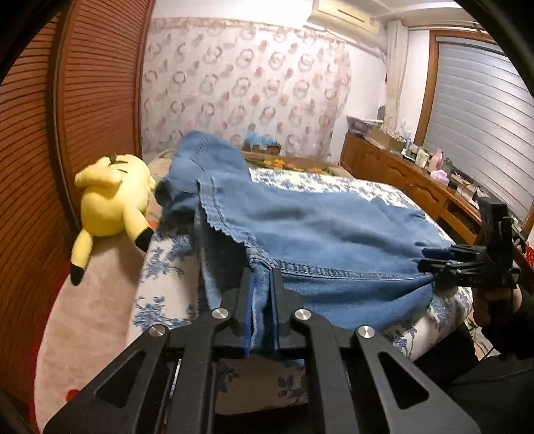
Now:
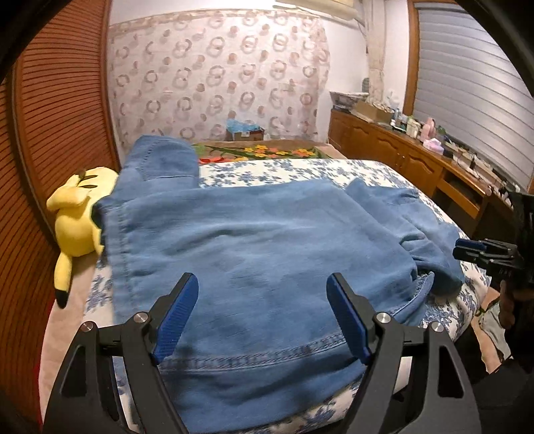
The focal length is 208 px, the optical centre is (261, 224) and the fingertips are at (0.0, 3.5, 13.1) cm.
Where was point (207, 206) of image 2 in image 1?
[275, 198]
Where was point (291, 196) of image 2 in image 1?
[334, 202]
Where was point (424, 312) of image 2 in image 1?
[432, 297]
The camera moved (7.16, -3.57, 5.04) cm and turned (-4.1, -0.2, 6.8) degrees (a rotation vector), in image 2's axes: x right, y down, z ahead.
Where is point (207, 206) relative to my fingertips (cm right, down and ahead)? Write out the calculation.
In image 1: (275, 198)
Lens distortion: small
With the camera's turn undone = (275, 198) rotated by (4.1, 0.2, -6.8) degrees = (272, 181)
Parallax in x = 272 − 207 = 65 px
Pixels from centre = 272 − 261 = 11 px
Depth = (focal length × move right − pixels from centre × move ahead) ÷ parallax = (208 × 7.16 − 11 × 5.04) ÷ 65 = (1489.28 − 55.44) ÷ 65 = 1433.84 ÷ 65 = 22.1 cm
Right of the camera ≈ -5.9 cm
Down from the camera ≈ -1.9 cm
Offset = (right, down, depth) − fingertips = (-5.9, -1.9, 22.1) − (0.0, 3.5, 13.1) = (-5.9, -5.4, 9.0) cm
Between the fingers? no
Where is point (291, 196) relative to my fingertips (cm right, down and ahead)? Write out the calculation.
In image 1: (334, 202)
Lens distortion: too large to triangulate
Estimated depth ≈ 25.2 cm
Right of the camera = (x − centre x) × depth ÷ focal length = (291 − 261) × 25.2 ÷ 208 = 3.6 cm
Down from the camera = (y − centre y) × depth ÷ focal length = (196 − 224) × 25.2 ÷ 208 = -3.4 cm
Offset = (right, down, depth) − fingertips = (3.6, -3.4, 25.2) − (0.0, 3.5, 13.1) = (3.6, -6.9, 12.1) cm
Between the fingers? no
